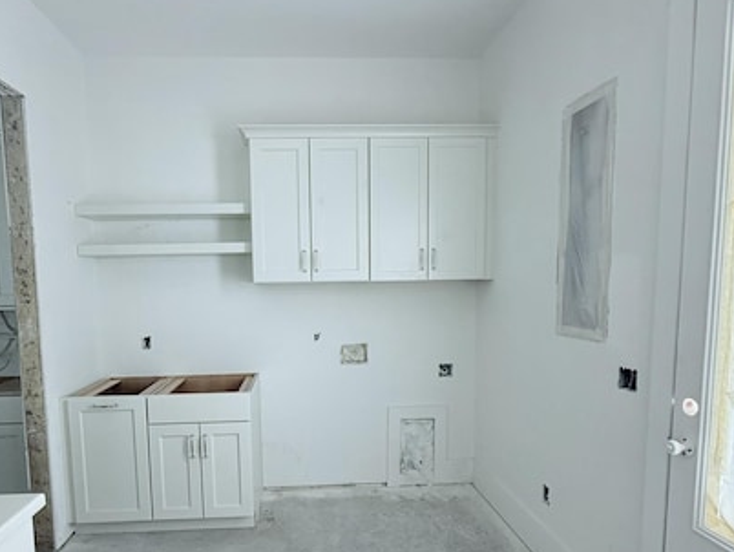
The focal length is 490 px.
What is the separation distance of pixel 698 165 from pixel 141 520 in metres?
3.08

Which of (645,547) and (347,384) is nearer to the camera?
(645,547)

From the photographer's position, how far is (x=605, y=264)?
6.92 ft

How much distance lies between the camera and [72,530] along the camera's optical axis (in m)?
2.61

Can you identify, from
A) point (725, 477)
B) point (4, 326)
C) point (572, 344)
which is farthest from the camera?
point (4, 326)

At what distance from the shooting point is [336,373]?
342 centimetres

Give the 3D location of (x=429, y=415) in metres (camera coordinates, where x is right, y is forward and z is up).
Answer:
(0.43, 3.49, -1.01)

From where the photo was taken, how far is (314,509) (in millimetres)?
3048

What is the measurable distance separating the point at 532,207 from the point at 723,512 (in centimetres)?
166

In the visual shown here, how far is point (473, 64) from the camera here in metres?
3.60

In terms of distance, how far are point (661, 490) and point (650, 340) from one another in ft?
1.66

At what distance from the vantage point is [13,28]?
93.3 inches

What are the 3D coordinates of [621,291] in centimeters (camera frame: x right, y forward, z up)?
(95, 200, -7)

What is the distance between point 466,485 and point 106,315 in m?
2.80

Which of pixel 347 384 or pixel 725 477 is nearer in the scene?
pixel 725 477

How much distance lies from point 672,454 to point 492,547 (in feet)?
4.57

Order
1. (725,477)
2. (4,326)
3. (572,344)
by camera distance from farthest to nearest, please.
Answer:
(4,326)
(572,344)
(725,477)

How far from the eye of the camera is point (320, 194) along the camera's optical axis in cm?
310

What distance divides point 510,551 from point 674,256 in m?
1.81

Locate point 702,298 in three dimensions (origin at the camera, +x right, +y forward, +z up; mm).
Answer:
(981, 1589, -80)

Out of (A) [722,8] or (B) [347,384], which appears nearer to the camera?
(A) [722,8]

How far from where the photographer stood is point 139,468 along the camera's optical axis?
2650 mm

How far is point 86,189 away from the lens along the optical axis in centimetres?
314
